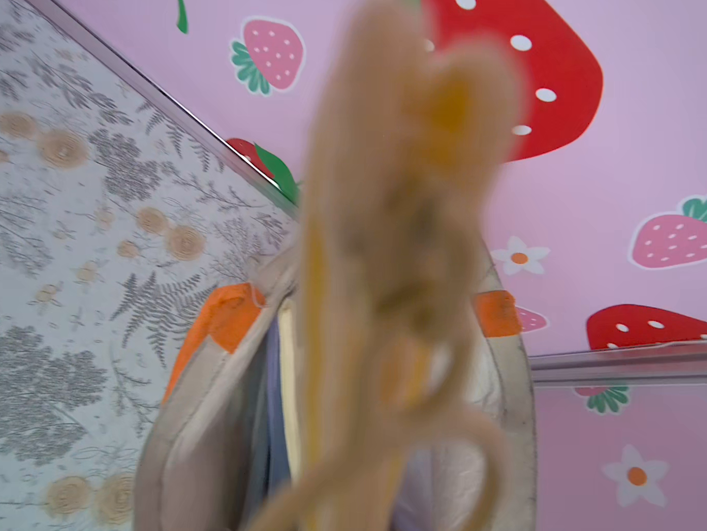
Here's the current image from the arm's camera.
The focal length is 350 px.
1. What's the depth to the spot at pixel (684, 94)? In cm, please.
25.4 cm
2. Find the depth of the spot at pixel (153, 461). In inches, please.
7.9 in
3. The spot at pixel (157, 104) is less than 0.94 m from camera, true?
yes
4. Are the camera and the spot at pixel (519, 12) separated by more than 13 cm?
yes
